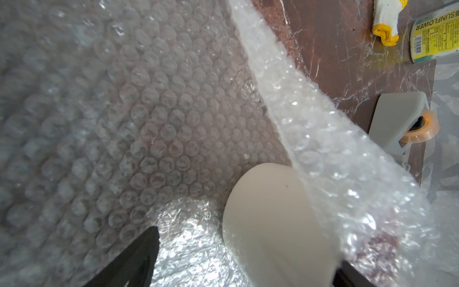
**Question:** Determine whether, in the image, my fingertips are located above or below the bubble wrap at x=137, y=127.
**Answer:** Below

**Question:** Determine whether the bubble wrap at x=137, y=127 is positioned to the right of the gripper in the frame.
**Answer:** No

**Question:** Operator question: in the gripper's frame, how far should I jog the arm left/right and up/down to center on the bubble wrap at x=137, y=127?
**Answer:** Left: 5.4 cm and up: 5.2 cm

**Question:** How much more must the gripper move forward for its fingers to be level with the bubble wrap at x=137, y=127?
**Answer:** 2.7 cm

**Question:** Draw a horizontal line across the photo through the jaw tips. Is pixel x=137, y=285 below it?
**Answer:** Yes

